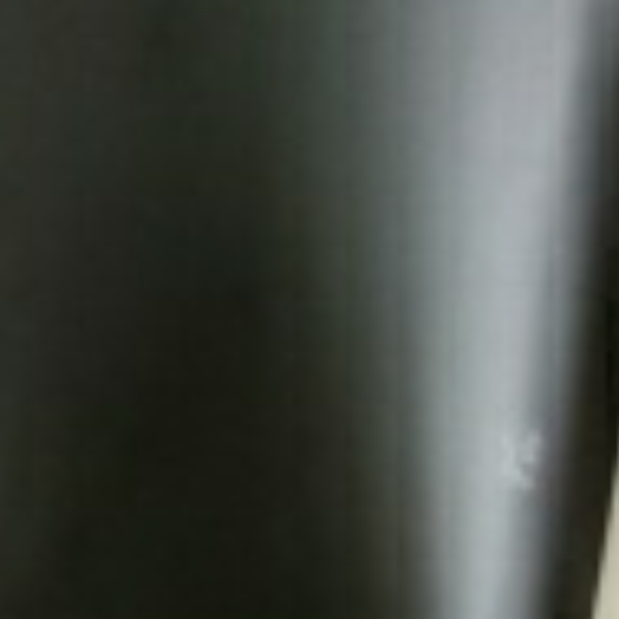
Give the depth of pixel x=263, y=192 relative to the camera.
roughly 173 mm

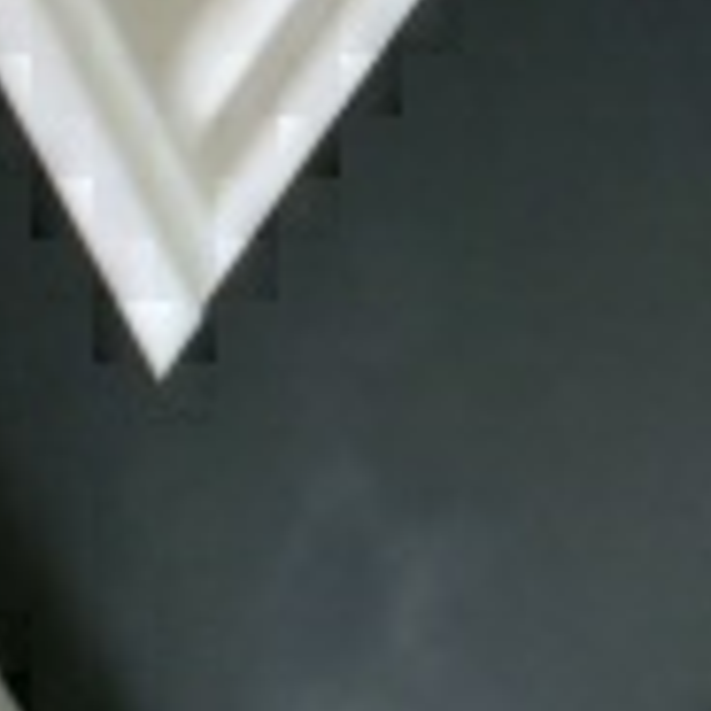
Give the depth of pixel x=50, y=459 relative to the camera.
roughly 198 mm

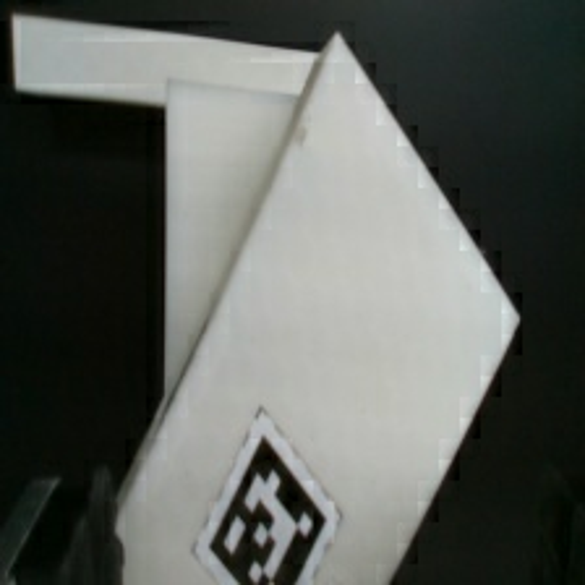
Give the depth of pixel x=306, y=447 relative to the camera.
roughly 97 mm

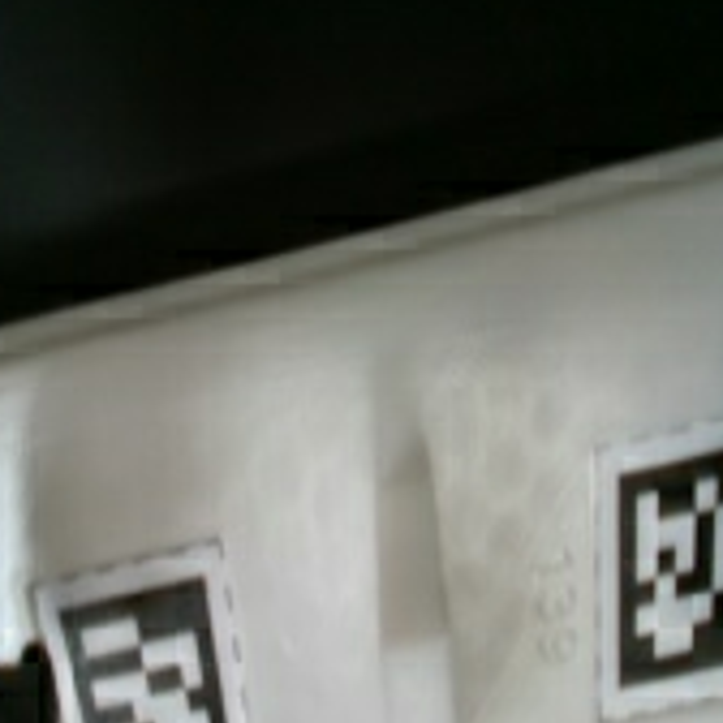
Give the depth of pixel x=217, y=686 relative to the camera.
roughly 94 mm

